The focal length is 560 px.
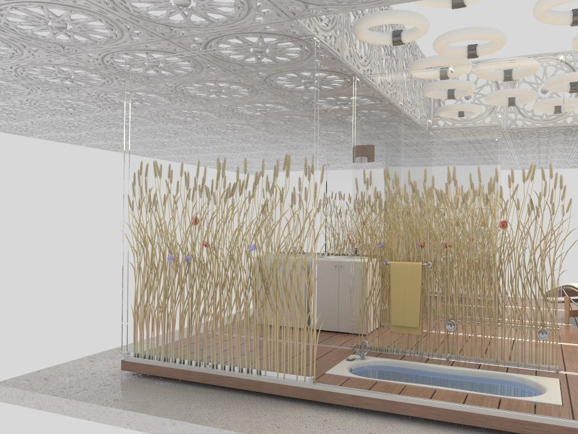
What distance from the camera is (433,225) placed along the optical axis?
5023 mm

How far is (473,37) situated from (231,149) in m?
2.71

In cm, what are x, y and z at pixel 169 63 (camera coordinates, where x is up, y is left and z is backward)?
(130, 101, -470)

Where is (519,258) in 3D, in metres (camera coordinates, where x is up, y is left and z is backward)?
(-0.35, -1.94, -4.73)

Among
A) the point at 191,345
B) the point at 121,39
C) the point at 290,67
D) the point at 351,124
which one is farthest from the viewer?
the point at 351,124

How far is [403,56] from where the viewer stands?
7.90 m

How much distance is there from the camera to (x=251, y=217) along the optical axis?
437 centimetres

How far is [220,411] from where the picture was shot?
403 cm

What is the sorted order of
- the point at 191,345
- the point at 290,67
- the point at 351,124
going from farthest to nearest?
the point at 351,124
the point at 191,345
the point at 290,67

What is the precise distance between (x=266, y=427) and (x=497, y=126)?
10.2ft

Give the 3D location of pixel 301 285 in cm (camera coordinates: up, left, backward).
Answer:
(-51, -10, -418)

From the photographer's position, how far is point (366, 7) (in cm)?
411

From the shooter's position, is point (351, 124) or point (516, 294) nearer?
point (516, 294)

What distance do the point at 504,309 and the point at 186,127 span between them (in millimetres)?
3093

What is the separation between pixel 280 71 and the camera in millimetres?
4279

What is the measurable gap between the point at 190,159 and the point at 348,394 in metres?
2.23

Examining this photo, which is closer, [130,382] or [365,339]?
[130,382]

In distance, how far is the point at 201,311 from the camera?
454 cm

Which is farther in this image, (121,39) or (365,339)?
(365,339)

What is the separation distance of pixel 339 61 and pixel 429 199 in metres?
1.64

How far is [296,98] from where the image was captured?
13.8 feet

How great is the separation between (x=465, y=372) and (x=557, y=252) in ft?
4.07

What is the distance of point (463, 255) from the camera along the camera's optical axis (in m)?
4.91
